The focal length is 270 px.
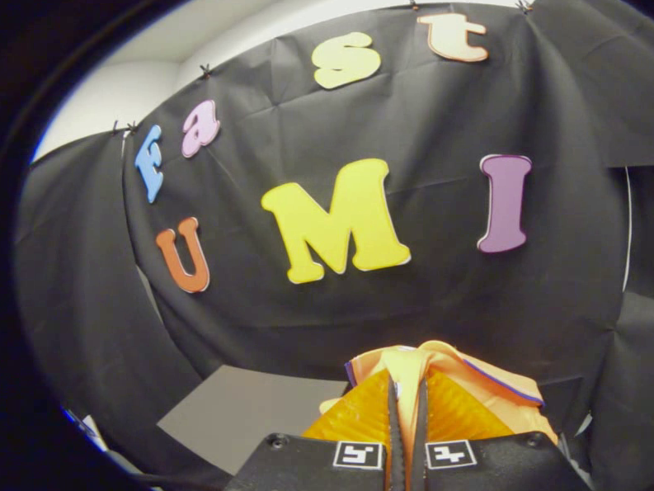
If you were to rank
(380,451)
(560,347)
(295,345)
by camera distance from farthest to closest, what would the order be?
(295,345) > (560,347) > (380,451)

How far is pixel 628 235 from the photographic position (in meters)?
0.32

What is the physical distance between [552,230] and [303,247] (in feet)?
2.19

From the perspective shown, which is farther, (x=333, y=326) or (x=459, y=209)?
(x=333, y=326)

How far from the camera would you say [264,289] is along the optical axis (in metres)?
0.82

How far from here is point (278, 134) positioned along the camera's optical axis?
2.269 ft

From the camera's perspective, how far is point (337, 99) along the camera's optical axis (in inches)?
24.12

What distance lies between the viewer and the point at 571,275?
0.46m

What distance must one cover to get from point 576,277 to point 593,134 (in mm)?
441

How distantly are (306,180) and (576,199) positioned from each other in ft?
2.28

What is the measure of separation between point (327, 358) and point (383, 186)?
0.63 m

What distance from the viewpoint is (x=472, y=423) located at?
70 millimetres

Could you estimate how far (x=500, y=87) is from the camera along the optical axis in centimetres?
44.7

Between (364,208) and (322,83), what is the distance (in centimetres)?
44.1

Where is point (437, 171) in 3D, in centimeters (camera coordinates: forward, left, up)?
(56.7, -24.9, 20.7)

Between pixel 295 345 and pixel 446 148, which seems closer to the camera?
pixel 446 148

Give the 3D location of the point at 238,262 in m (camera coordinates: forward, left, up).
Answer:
(0.834, 0.293, -0.058)

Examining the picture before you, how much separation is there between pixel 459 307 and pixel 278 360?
66.9cm

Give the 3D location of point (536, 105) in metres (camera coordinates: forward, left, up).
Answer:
(0.416, -0.471, 0.433)

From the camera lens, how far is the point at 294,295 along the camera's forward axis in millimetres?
786

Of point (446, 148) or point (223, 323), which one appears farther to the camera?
point (223, 323)

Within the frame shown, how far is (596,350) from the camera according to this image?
38.9 centimetres

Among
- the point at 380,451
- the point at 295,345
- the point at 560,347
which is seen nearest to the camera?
the point at 380,451
